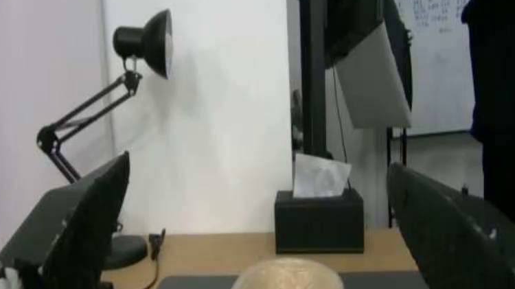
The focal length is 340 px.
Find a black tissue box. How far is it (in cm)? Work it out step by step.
Pixel: (326, 225)
Edge pixels: (274, 221), (363, 220)
Size in the image = sqrt((363 - 274)^2 + (221 - 220)^2) = 89 px
True size ≈ 19.8 cm
Distance from the camera = focal length * true size / size in the image = 340 * 19.8 / 89 = 75.6 cm
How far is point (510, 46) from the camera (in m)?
1.17
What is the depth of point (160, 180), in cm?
100.1
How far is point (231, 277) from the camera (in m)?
0.69
